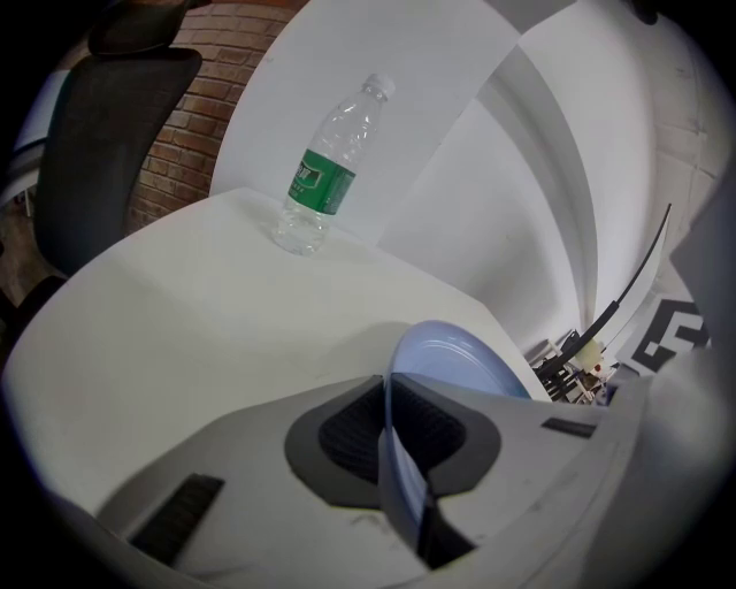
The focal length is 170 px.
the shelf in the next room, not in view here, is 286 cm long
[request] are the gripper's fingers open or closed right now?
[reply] closed, pinching something
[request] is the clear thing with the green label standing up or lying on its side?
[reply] standing up
[request] How far is the surface at (389, 220) located from the surface at (336, 201) in centimetres?
[reply] 21.3
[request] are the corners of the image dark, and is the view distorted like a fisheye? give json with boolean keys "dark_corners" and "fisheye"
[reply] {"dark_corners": true, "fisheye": true}
[request] Is the camera more than 20 centimetres away from the surface at (395, 208)?
[reply] yep
[request] The bottle at (327, 173) is how far from the camera in centimetres?
[reply] 15.4
[request] How much further from the camera does the surface at (516, 165) appear to be than the surface at (336, 201) in centimetres?
[reply] 28.3
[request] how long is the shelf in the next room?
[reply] 286 cm
